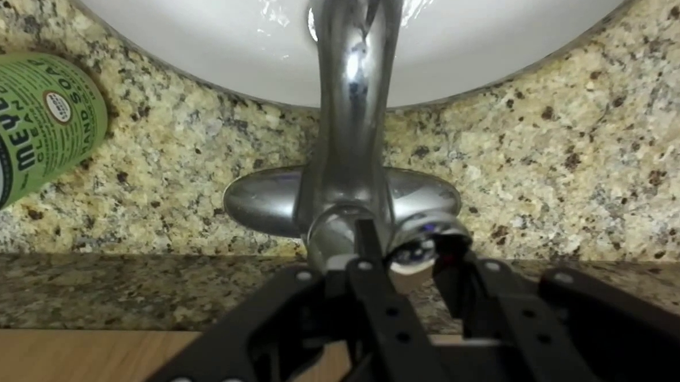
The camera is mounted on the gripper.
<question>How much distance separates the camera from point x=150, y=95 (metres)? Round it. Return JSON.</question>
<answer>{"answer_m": 0.25}</answer>
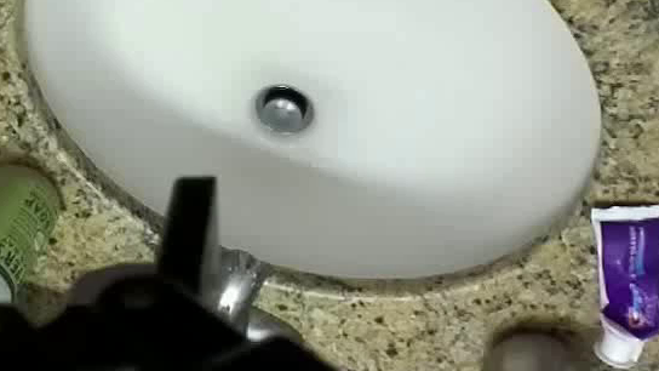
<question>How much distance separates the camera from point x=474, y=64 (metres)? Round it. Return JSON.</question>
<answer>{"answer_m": 0.58}</answer>
